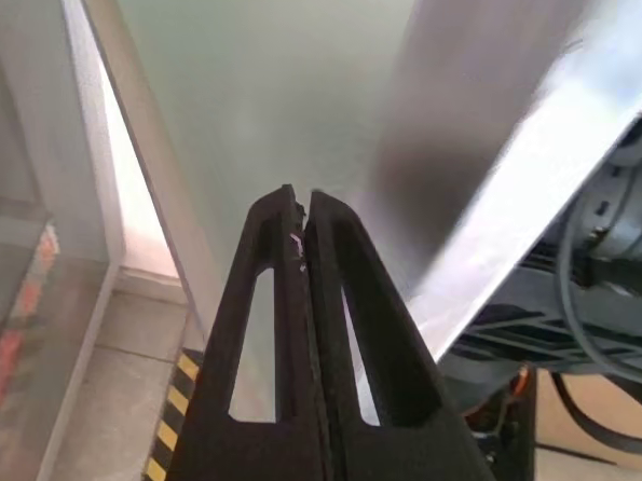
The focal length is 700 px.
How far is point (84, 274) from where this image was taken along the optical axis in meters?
1.042

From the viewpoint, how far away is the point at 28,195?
74.6cm

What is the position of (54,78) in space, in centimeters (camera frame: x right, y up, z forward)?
(-30.1, 18.4, 76.0)

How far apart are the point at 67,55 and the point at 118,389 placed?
2.304ft

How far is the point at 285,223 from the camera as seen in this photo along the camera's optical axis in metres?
0.134

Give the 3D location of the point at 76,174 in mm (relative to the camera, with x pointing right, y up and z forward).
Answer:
(-329, 90, 909)

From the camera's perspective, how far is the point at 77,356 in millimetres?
1101

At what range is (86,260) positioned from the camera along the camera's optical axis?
1.042 m

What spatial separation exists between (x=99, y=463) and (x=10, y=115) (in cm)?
76.9

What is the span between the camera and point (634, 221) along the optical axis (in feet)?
0.852

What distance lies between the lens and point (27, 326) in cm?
82.4

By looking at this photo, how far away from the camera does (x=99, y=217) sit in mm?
1065

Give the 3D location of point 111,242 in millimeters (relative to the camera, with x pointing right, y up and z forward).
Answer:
(-352, -2, 1141)

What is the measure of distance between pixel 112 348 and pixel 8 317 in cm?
55.4

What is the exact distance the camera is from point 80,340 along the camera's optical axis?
3.599 feet
